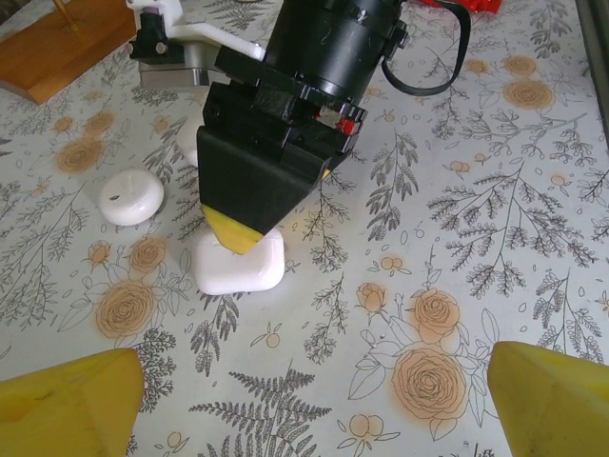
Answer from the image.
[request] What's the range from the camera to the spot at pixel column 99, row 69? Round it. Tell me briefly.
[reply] Close to 16 in.
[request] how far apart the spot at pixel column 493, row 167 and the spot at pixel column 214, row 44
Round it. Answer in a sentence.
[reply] It's about 8 in.
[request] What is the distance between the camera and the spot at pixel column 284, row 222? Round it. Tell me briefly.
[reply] Somewhere near 11 in.
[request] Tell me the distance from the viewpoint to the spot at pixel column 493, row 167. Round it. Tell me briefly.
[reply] Roughly 11 in.
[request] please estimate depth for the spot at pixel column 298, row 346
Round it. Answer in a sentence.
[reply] I'd estimate 9 in.
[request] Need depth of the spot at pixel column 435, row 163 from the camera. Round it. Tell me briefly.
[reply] Roughly 11 in from the viewpoint.
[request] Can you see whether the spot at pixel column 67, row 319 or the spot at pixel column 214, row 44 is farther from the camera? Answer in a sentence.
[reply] That's the spot at pixel column 67, row 319.
